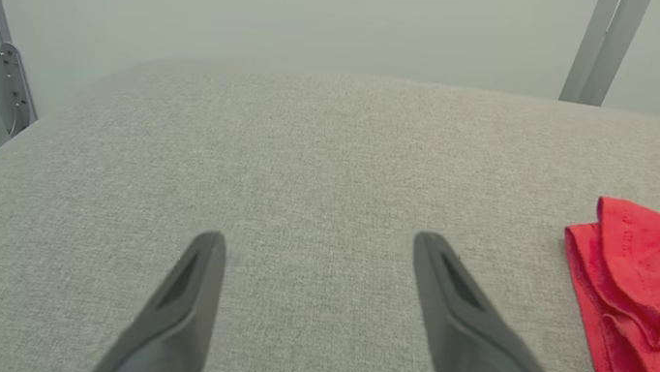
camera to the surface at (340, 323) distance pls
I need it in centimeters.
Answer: Estimated at 22.3 cm.
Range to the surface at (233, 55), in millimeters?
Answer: I'd estimate 813 mm.
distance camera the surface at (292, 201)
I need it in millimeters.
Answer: About 292 mm.
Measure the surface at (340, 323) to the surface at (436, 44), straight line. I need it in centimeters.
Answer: Best guess: 65.1 cm.
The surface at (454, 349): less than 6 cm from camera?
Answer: nope
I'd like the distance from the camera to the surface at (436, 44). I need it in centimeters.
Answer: Estimated at 78.1 cm.
